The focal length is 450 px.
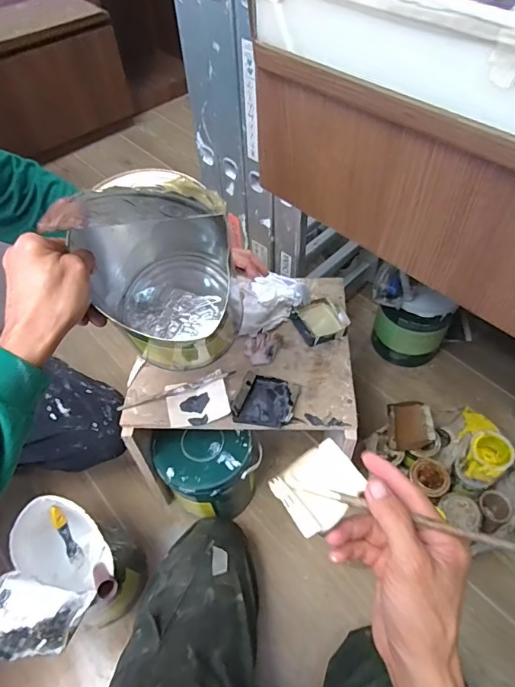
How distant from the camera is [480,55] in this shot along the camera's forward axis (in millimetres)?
297

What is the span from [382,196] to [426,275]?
9.0 centimetres

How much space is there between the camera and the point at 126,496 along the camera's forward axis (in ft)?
3.169

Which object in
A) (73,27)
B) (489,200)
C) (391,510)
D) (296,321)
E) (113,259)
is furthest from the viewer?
(73,27)

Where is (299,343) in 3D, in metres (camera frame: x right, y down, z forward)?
(0.069, -0.001, 0.745)

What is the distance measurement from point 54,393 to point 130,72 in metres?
1.453

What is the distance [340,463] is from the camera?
368mm

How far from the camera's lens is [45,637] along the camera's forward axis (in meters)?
0.595

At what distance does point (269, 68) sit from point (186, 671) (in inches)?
26.49

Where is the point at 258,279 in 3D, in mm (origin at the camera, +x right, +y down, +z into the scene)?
(2, -112, 779)

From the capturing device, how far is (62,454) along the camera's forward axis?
707 mm

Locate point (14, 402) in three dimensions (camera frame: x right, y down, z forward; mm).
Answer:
(-190, 46, 352)

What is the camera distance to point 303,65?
1.337 ft

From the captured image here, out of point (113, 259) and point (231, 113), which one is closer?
point (113, 259)

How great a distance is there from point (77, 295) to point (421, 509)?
1.060ft

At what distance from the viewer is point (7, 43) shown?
1.294m

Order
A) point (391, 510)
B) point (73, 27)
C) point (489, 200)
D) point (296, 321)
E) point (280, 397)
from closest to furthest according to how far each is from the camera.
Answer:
point (391, 510) → point (489, 200) → point (280, 397) → point (296, 321) → point (73, 27)

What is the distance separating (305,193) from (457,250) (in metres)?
0.190

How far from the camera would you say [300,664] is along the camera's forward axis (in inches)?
29.37

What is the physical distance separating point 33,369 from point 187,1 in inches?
22.40

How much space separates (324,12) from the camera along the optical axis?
363 mm

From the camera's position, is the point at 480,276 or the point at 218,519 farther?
the point at 218,519
